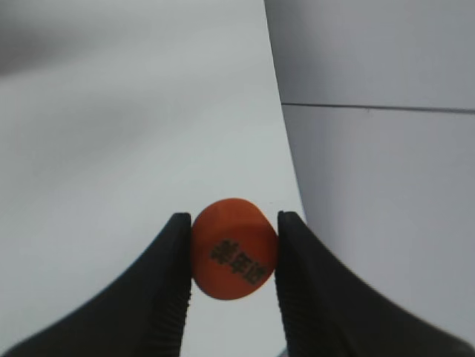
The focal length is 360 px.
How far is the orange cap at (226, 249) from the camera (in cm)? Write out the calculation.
Actual span ~ 2.4 cm
Edges: (191, 249), (277, 249)
Apparent span = 277 - 191 = 86 px
Depth = focal length * actual span / apparent span = 360 * 2.4 / 86 = 10.0 cm
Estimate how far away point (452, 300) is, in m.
0.52
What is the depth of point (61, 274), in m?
0.40
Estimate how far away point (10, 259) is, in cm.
37.1
